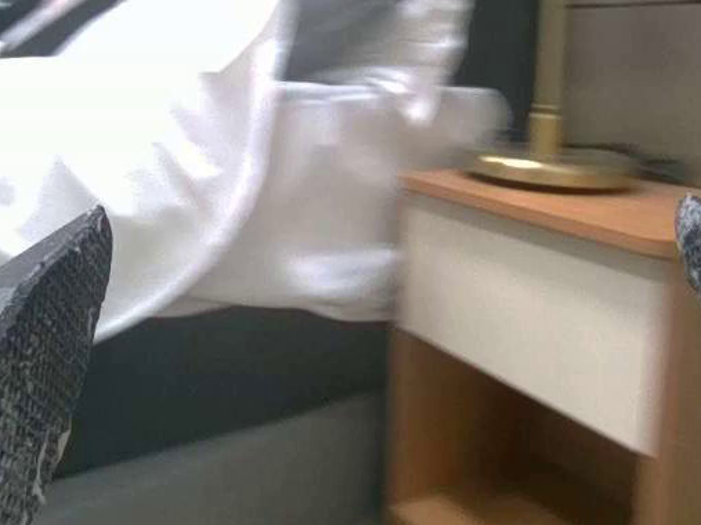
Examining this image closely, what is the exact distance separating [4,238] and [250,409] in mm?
404

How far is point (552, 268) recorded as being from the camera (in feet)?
2.239

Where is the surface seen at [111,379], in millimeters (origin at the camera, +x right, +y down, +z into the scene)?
(-284, 103, 790)

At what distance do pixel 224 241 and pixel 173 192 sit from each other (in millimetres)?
65

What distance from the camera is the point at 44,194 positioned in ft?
2.045

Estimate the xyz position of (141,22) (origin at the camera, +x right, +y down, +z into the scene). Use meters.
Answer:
(-0.228, -0.196, 0.708)

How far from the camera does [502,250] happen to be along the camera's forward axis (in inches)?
28.70

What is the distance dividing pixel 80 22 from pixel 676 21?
0.784 m

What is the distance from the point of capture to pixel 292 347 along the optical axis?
945 mm

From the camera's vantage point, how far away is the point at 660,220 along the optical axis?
0.681 meters

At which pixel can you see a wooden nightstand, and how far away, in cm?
(552, 361), 69.1 cm

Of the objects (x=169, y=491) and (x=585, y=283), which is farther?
(x=169, y=491)

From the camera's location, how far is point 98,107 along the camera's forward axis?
2.162ft

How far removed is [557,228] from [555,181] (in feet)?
0.396

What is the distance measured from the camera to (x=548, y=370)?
697mm

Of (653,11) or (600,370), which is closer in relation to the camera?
(600,370)

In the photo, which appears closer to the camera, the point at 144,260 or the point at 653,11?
the point at 144,260

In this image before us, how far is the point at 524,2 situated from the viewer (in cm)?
101.1
